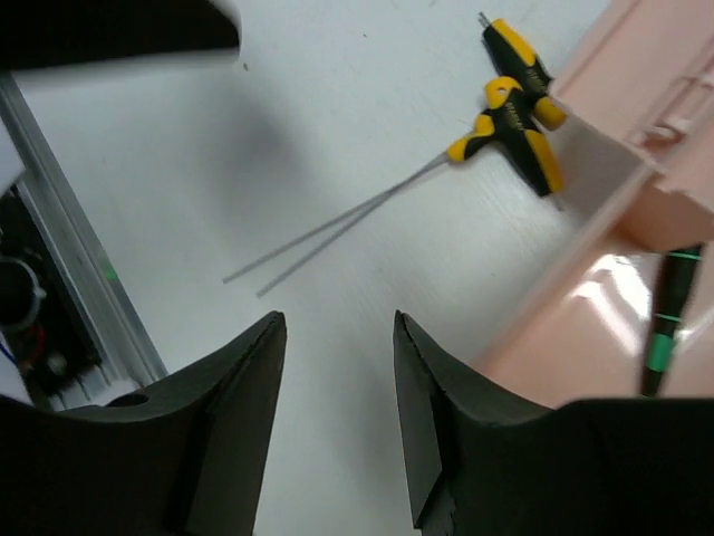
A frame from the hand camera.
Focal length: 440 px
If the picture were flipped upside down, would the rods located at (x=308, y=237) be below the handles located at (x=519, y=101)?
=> no
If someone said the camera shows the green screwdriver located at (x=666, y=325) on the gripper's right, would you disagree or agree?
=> agree
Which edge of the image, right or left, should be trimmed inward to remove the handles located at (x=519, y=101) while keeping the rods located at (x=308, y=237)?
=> right
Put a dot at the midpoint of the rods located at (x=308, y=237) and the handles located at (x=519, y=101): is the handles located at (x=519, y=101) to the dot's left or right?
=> right
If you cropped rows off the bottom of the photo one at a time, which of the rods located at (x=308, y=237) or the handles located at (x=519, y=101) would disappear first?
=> the rods
